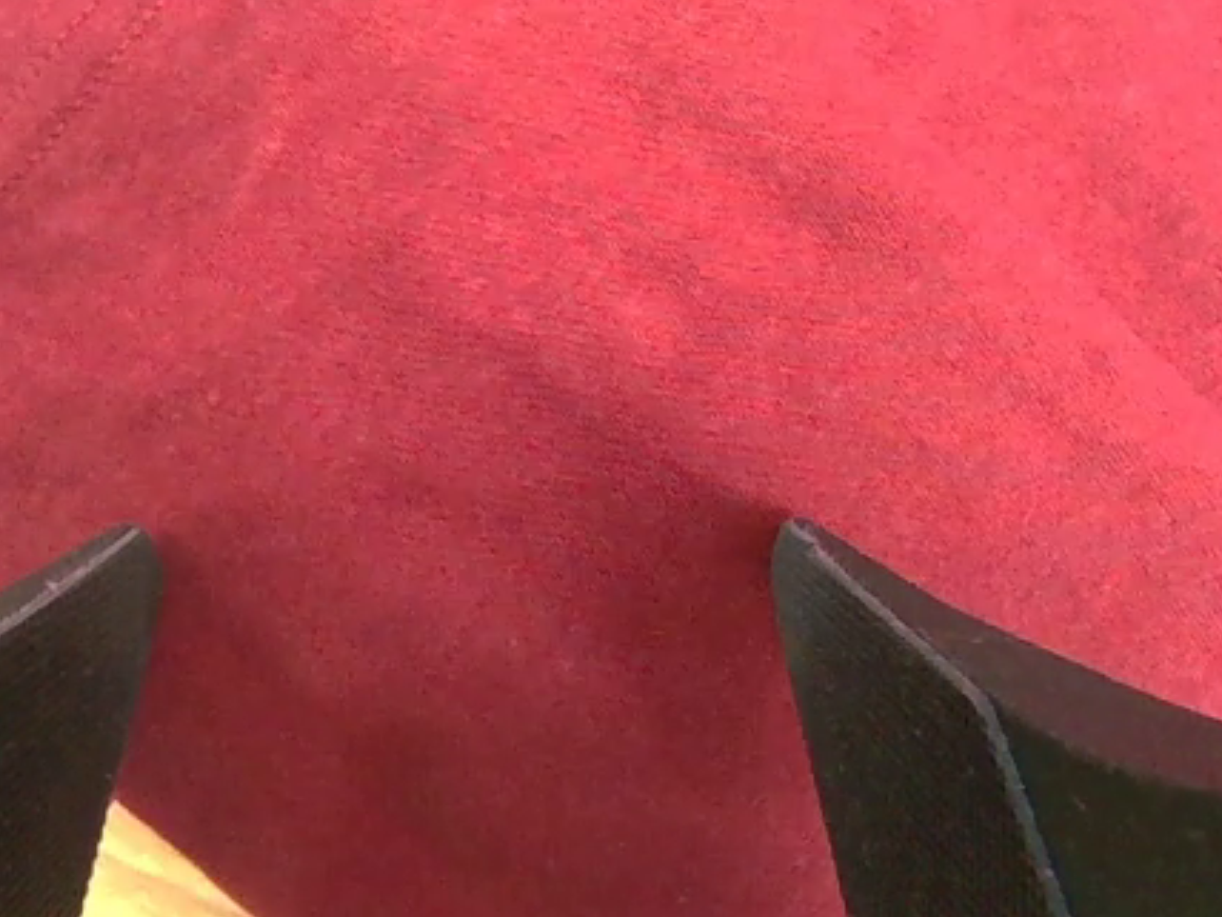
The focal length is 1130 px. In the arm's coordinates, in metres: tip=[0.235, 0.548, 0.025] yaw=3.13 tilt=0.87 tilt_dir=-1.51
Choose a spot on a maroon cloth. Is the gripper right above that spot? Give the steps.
Maroon cloth: pixel (466, 167)
Where the gripper would land: (458, 548)
Error right in the image ~ 0.002 m
Error up in the image ~ 0.051 m
Image right, in the arm's axes = (cos(yaw), sin(yaw)) = (cos(3.13), sin(3.13)) = (-1.000, 0.012)
Image up, in the arm's axes = (-sin(yaw), cos(yaw)) = (-0.012, -1.000)
Move = error right * image right + error up * image up = 0.002 * (-1.000, 0.012) + 0.051 * (-0.012, -1.000) = (-0.003, -0.051) m
Target = tip + move = (0.235, 0.548) + (-0.003, -0.051) = (0.232, 0.497) m
Distance to move = sqrt((-0.003)**2 + (-0.051)**2) = 0.051 m
Lined up (within 0.02 m)? 0.051 >= 0.02, so no
